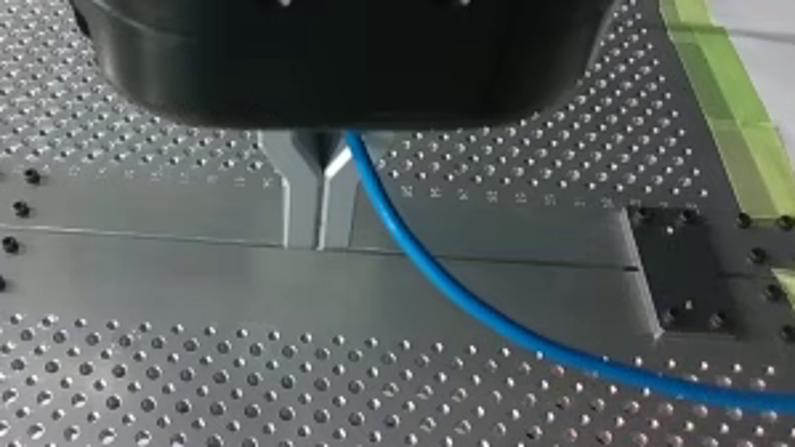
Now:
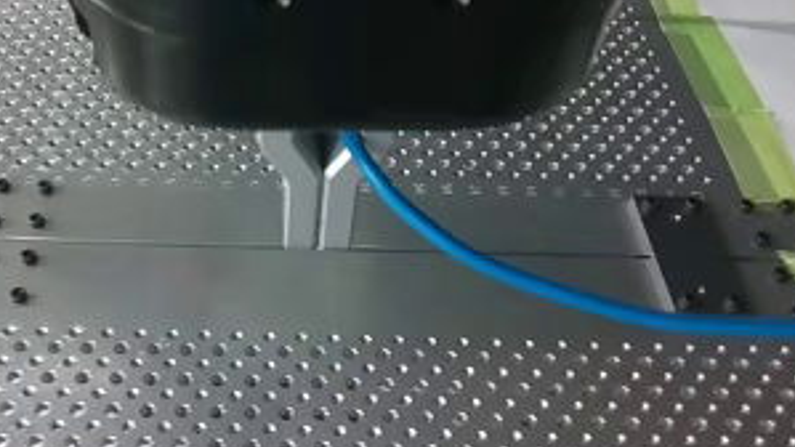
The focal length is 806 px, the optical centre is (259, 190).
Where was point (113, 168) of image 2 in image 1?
[101, 160]
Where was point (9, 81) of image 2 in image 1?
[5, 70]
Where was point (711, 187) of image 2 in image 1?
[707, 200]
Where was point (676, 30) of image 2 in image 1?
[684, 39]
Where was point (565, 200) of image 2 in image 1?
[555, 208]
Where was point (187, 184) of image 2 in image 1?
[173, 178]
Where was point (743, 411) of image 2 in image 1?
[721, 430]
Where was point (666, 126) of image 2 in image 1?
[666, 136]
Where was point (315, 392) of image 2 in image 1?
[283, 391]
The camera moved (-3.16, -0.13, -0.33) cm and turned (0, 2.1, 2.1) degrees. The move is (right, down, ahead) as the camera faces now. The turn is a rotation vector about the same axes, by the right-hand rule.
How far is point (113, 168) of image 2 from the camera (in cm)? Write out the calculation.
Match in image 1: (101, 160)
Lens distortion: small
Without the rotation = (101, 160) rotated by (0, -2.1, -2.1) degrees = (69, 166)
Shift in x = 69 - 113 = -44 px
Pixels from centre = 69 - 259 = -190 px
Depth = (focal length · move right - pixels from centre · move ahead) / shift = (806 · (-3.16) - (-190) · (-0.33)) / (-44) = (-2546.96 - 62.7) / (-44) = -2609.66 / (-44) = 59.3 cm
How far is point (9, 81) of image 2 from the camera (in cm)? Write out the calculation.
Match in image 1: (5, 70)
Lens distortion: small
Without the rotation = (5, 70) rotated by (0, -2.1, -2.1) degrees = (-32, 79)
Shift in x = -32 - 9 = -41 px
Pixels from centre = -32 - 259 = -291 px
Depth = (focal length · move right - pixels from centre · move ahead) / shift = (806 · (-3.16) - (-291) · (-0.33)) / (-41) = (-2546.96 - 96.03) / (-41) = -2642.99 / (-41) = 64.5 cm
